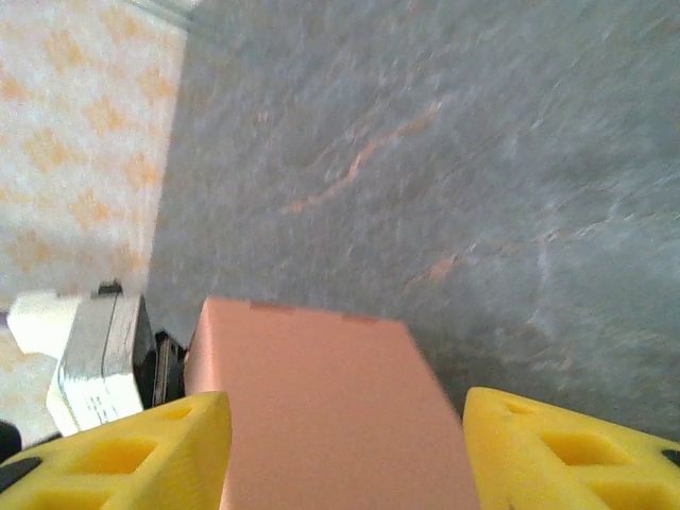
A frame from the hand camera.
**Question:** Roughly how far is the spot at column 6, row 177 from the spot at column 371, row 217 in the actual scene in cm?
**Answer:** 54.8 centimetres

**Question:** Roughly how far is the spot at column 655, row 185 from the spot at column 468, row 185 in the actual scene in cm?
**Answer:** 9.1 centimetres

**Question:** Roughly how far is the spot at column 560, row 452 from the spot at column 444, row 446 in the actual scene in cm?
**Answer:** 8.4 centimetres

